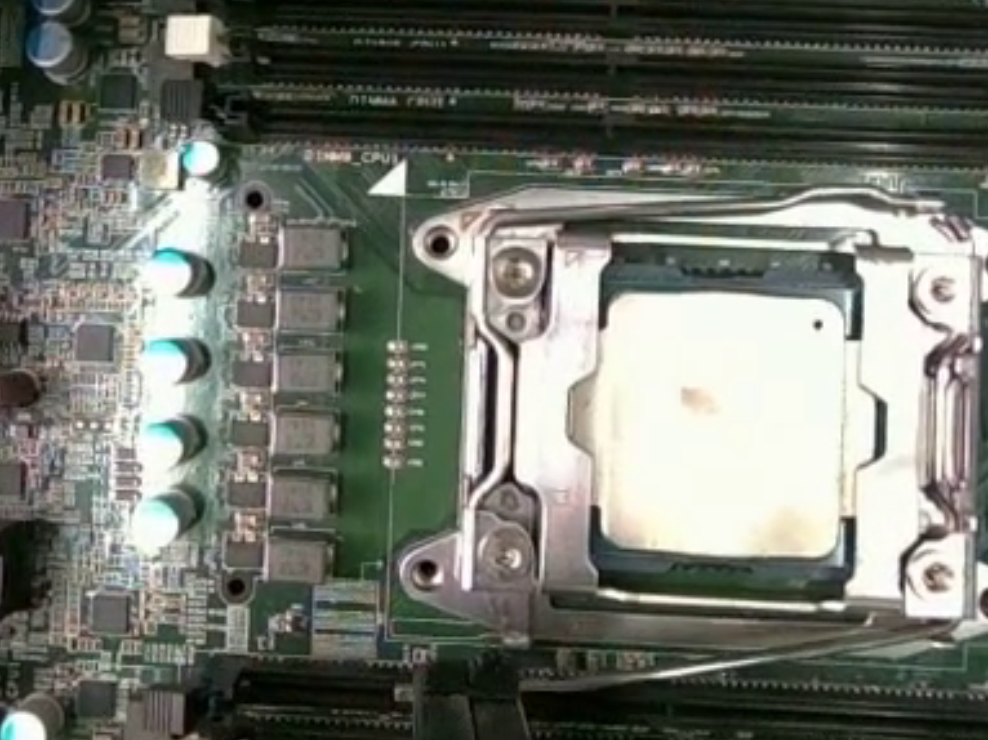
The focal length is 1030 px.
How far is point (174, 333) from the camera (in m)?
0.176
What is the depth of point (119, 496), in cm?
17.5
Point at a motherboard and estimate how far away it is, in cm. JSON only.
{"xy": [607, 284], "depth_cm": 16.8}
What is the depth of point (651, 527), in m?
0.164
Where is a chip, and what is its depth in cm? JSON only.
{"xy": [308, 246], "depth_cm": 16.9}
